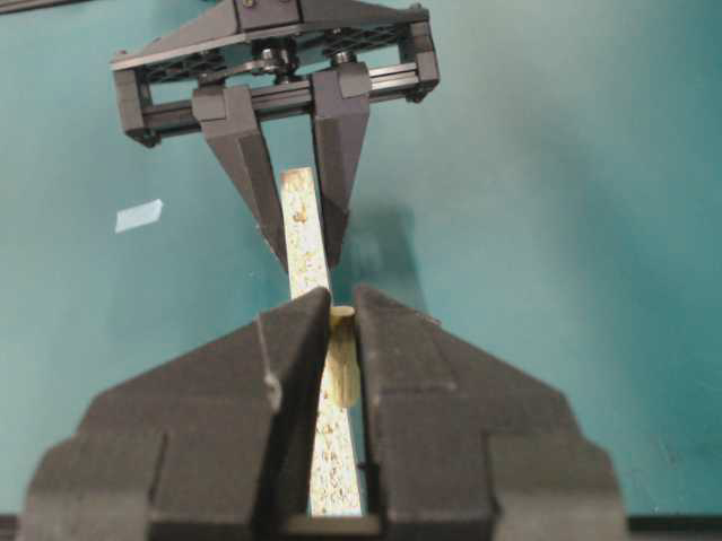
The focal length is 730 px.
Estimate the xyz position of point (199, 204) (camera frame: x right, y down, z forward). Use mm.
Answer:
(-96, -39, 434)

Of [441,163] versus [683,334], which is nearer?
[683,334]

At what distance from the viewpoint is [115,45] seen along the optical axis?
1.919 feet

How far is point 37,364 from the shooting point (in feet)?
1.184

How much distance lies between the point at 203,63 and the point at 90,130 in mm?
221

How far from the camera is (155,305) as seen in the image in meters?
0.380

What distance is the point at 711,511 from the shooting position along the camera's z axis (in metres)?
0.267

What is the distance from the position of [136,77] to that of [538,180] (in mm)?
220

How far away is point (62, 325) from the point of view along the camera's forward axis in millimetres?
378

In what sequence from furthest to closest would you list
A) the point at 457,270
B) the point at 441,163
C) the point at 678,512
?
the point at 441,163 > the point at 457,270 > the point at 678,512

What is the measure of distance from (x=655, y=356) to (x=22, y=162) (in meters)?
0.409

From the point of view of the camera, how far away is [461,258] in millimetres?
377

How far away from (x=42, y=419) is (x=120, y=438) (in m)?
0.291

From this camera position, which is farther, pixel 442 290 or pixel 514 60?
pixel 514 60

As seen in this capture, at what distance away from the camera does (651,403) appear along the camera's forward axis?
0.991 ft

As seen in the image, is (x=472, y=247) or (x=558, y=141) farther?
(x=558, y=141)

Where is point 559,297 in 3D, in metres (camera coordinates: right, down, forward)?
(0.094, 0.013, 0.350)

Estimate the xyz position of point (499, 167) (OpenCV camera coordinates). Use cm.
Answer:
(8.0, -5.9, 42.4)

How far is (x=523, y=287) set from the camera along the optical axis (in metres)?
0.357

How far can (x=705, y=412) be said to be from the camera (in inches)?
11.66

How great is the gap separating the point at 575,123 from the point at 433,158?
0.090 metres

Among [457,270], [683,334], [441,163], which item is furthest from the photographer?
[441,163]

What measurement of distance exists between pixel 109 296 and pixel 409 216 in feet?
0.548
